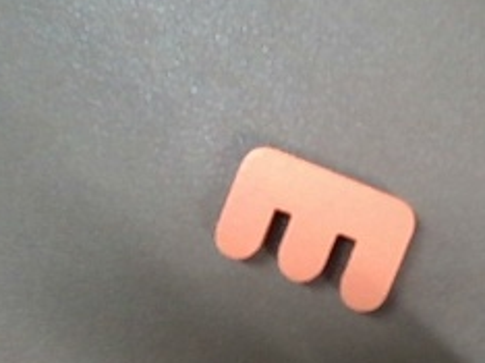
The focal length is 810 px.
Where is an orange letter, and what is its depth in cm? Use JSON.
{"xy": [328, 206], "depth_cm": 13.7}
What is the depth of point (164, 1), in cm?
14.1
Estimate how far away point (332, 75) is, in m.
0.142
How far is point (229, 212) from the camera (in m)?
0.138
